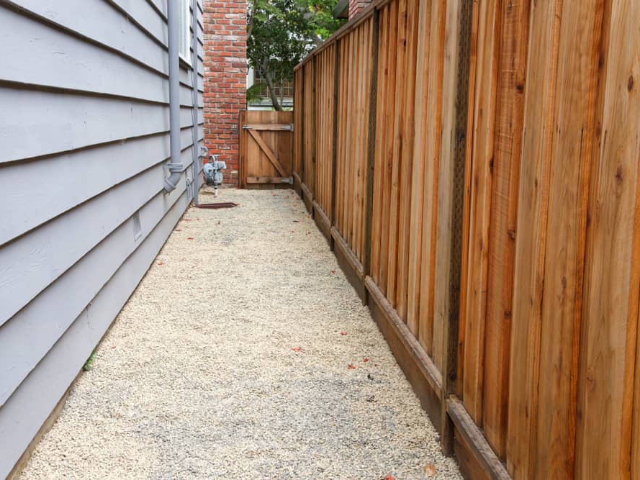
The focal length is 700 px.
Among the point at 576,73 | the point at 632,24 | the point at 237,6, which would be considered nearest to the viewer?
the point at 632,24

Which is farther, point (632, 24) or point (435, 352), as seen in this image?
point (435, 352)

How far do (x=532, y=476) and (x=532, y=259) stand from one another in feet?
1.84

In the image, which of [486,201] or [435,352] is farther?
[435,352]

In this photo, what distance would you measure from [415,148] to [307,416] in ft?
4.25

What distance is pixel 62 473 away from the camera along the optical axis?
2426 mm

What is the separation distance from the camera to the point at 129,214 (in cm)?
445

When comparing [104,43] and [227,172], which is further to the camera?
[227,172]

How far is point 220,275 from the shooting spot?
5418 mm

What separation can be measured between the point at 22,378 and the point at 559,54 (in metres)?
1.96

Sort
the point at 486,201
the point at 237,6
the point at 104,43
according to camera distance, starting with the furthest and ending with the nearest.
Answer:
the point at 237,6
the point at 104,43
the point at 486,201

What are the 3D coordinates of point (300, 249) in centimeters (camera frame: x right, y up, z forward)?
(-18, -9, 653)

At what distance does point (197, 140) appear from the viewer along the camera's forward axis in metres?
9.12

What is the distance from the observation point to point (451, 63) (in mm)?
2565

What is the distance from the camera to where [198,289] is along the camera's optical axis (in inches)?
196

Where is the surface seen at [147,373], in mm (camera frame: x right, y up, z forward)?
(-831, -643, 3382)

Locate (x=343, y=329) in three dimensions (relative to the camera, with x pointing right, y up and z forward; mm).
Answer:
(136, -530, 4143)

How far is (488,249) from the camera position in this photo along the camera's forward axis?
2.21 m

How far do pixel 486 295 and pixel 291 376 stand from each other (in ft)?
4.63

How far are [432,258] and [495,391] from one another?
87 centimetres

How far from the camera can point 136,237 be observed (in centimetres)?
480

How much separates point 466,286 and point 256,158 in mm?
9156

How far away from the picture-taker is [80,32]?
10.6ft
